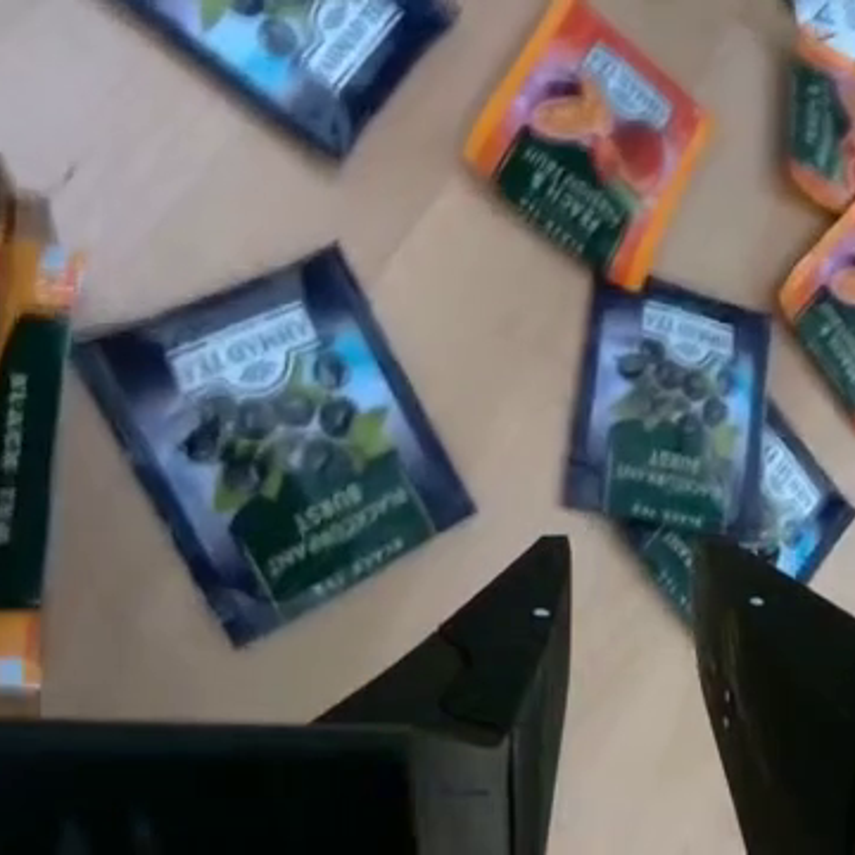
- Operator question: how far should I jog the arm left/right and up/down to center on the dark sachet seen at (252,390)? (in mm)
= left 75, then up 5
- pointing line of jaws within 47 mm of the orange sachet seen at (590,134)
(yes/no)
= no
